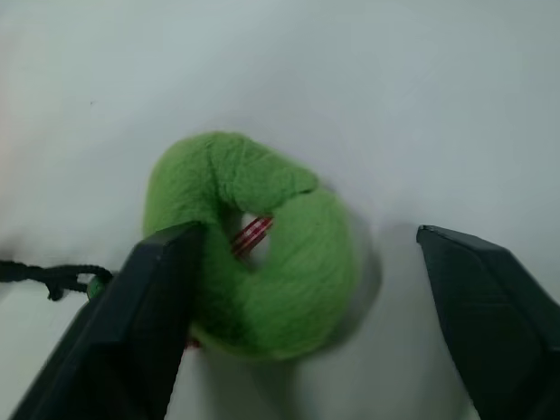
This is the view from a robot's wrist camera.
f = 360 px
1. What's the depth of the green tag at (251, 243) in this frame? Tell me briefly.
Approximately 0.109 metres.
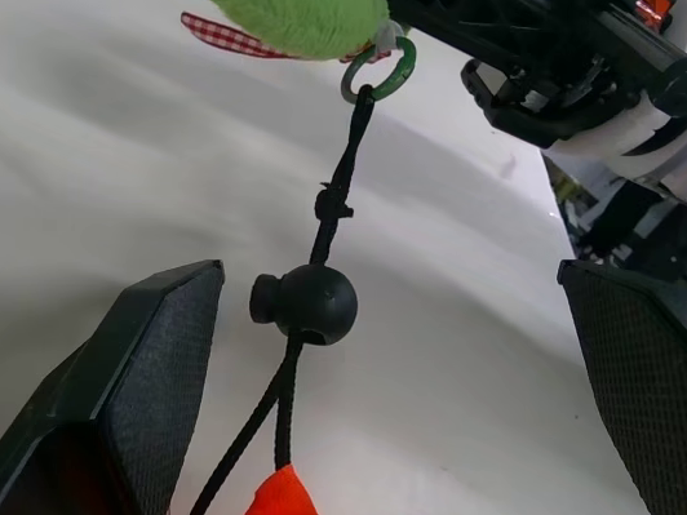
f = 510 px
2. What's the depth of the spot at pixel (72, 294) in this frame? Tell me briefly.
Approximately 0.126 metres.
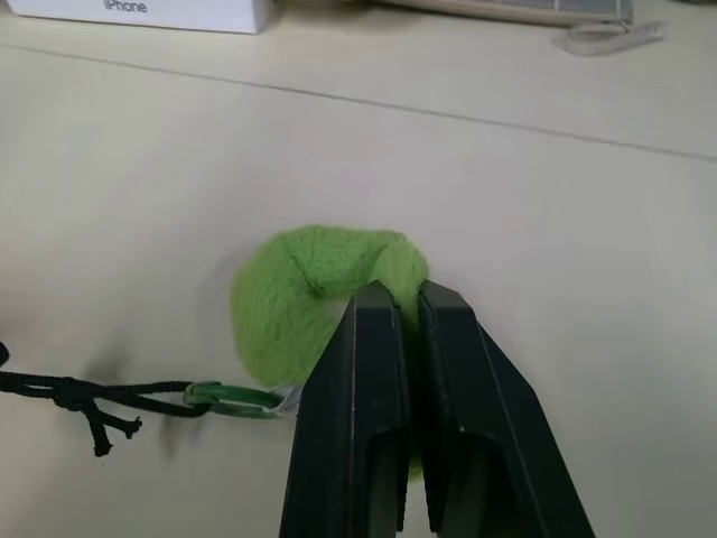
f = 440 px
3. What's the depth of the green tag at (319, 294) in this frame? Tell me briefly.
Approximately 0.111 metres.
